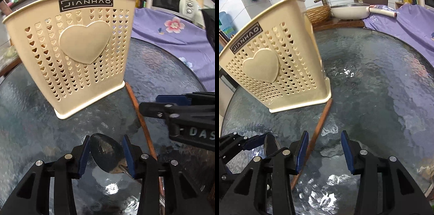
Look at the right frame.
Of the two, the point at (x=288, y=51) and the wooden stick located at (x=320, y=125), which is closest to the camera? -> The point at (x=288, y=51) is nearer.
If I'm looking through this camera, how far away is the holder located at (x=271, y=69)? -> I'd estimate 10.5 cm.
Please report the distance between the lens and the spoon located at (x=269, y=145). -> Approximately 12.8 cm.
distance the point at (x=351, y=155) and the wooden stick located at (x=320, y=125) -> Around 7.9 cm, point to point.
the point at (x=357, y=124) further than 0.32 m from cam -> No
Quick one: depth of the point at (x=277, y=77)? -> Looks like 11.9 cm.
